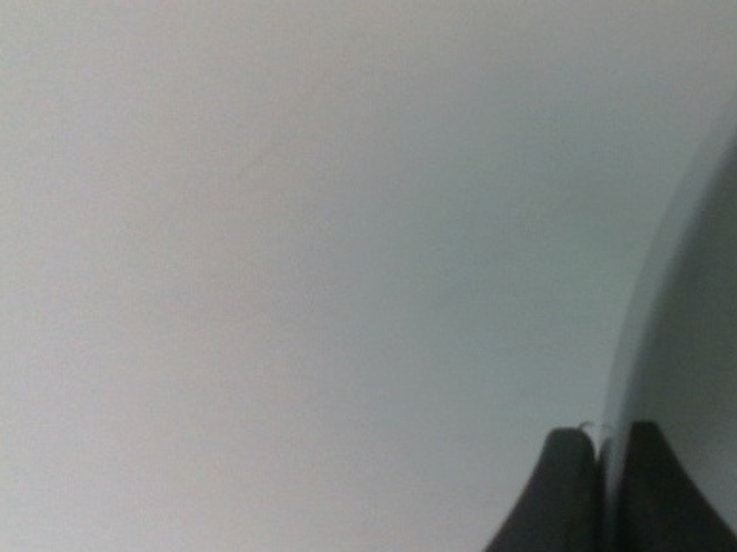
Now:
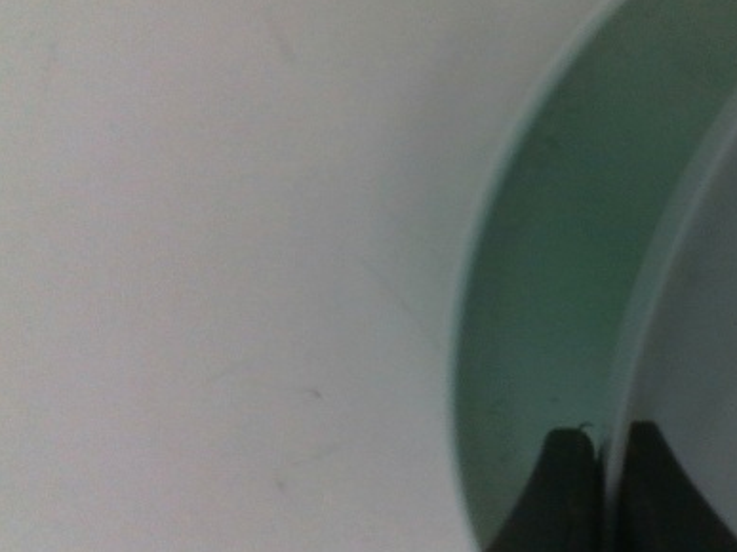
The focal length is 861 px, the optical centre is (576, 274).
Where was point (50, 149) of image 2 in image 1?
out of view
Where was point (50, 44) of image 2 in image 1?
out of view
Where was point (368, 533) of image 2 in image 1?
out of view
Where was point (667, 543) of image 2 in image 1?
on the gripper
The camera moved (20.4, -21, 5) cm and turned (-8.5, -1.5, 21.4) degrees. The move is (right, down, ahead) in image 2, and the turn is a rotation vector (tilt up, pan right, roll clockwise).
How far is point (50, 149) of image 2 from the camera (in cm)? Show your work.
Same point in image 1: out of view, so can't triangulate
Estimated depth ≈ 15.0 cm
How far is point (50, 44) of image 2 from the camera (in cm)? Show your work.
Same point in image 1: out of view, so can't triangulate
Estimated depth ≈ 14.7 cm
